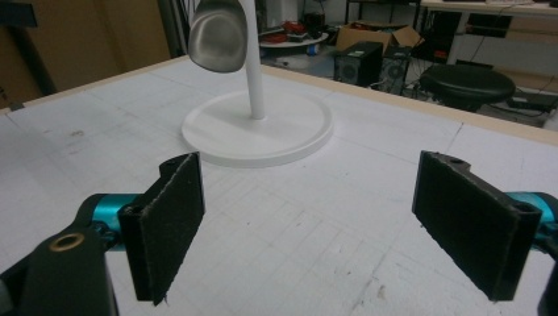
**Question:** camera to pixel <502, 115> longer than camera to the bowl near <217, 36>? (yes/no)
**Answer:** yes

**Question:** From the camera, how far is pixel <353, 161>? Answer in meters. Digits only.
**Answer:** 0.325

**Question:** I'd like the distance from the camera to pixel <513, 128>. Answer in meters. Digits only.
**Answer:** 0.383

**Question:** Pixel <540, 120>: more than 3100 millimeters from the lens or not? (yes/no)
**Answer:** no

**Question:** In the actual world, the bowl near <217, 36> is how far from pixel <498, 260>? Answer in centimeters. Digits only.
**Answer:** 28.0

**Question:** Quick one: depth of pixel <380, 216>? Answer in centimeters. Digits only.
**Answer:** 25.5

